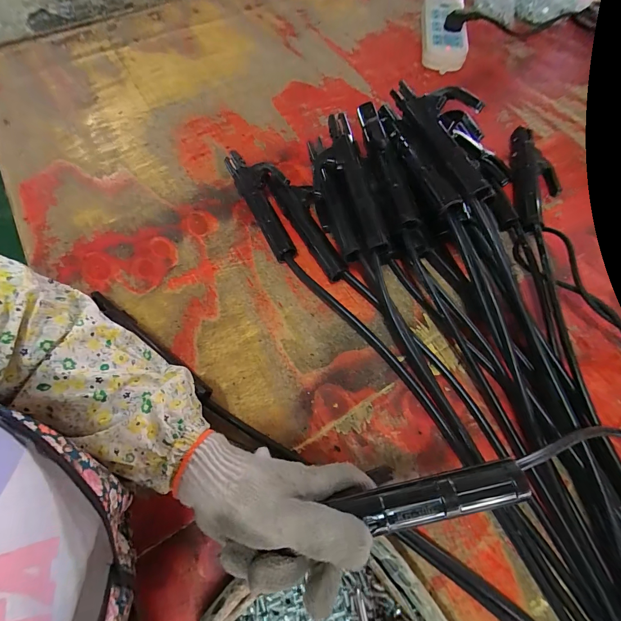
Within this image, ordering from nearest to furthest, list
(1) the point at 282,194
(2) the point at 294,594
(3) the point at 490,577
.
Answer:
(2) the point at 294,594 → (3) the point at 490,577 → (1) the point at 282,194

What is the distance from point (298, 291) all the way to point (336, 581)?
0.287 m

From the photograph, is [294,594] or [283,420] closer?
[294,594]

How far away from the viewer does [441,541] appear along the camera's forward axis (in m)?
0.307

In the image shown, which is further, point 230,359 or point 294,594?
point 230,359

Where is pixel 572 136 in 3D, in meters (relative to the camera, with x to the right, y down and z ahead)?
(0.449, -0.298, 0.545)

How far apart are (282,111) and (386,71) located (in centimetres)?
24.5

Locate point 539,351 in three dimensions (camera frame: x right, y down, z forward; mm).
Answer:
(261, 47, 361)

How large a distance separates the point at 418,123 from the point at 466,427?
14.41 inches

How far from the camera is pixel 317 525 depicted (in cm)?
20.8

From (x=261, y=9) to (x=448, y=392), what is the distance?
0.841 m

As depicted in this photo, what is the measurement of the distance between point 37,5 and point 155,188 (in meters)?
0.558

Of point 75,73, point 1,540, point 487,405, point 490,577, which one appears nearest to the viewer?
point 1,540

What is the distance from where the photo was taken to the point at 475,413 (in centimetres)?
35.5

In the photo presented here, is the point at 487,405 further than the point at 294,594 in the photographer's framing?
Yes

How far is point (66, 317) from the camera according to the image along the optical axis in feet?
0.875

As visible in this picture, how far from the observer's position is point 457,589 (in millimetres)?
295

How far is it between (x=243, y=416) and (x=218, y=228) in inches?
10.14

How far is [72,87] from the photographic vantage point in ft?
1.798

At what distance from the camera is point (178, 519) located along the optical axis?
0.310 metres

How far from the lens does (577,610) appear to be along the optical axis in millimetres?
286

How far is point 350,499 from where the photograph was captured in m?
0.235

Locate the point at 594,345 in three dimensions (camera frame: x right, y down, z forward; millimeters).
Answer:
(350, 43, 391)
